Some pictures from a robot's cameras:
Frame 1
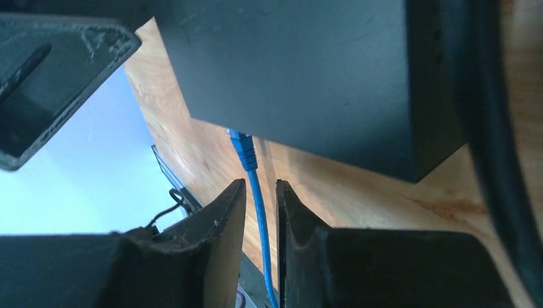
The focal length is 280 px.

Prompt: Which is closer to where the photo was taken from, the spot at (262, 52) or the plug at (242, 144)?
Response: the spot at (262, 52)

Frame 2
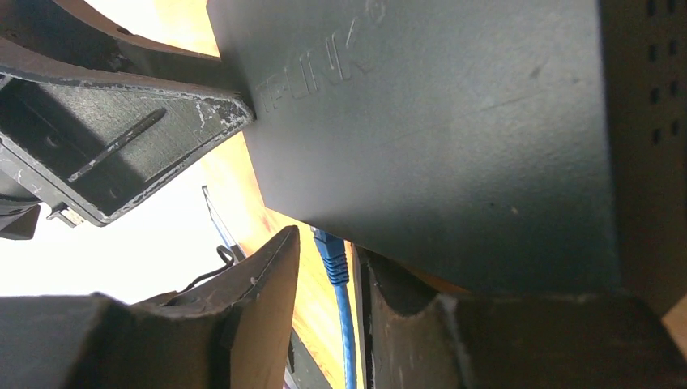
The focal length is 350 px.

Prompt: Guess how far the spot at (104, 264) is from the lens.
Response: 62.8 cm

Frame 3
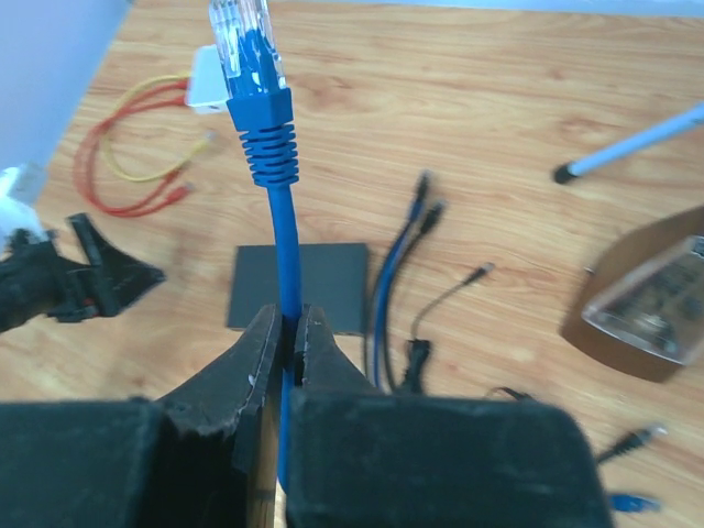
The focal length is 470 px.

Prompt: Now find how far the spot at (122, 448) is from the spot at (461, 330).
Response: 48.6 cm

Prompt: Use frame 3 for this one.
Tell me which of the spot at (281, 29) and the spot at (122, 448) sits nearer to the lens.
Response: the spot at (122, 448)

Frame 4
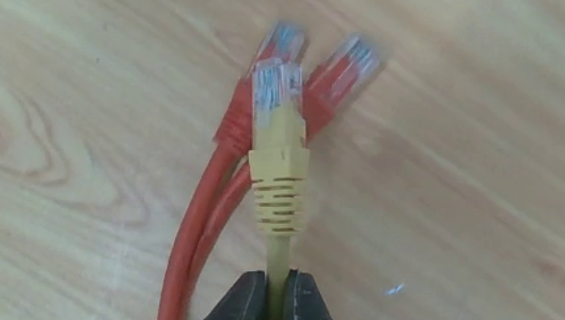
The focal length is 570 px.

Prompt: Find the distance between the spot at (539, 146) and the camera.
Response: 18.2 cm

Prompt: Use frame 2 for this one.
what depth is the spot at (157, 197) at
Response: 64.1 cm

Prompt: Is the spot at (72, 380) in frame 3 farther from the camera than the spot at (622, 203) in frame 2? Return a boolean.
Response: true

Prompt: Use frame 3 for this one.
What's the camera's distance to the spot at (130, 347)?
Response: 57.9 cm

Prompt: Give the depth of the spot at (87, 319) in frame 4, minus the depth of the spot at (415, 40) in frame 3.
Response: -44.0 cm

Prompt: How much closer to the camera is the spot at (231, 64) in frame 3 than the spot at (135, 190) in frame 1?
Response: 58.9 cm

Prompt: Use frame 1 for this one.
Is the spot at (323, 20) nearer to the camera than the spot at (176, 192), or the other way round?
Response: the spot at (323, 20)

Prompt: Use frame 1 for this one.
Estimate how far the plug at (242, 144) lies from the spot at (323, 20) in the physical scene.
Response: 10.6 cm

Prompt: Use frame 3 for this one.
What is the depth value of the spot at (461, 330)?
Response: 49.7 cm

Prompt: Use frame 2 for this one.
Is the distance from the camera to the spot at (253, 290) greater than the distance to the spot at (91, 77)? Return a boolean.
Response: false

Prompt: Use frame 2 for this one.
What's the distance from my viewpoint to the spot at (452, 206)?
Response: 6.1 cm

